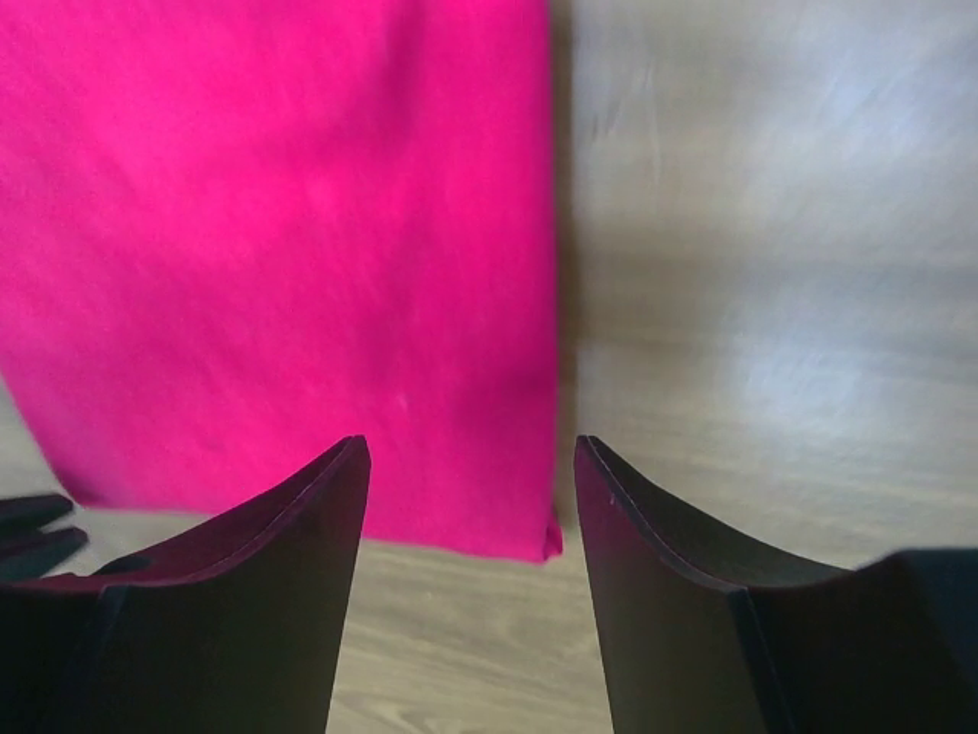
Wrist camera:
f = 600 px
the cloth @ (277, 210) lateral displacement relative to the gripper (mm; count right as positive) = -57
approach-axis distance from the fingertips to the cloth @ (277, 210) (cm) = 7
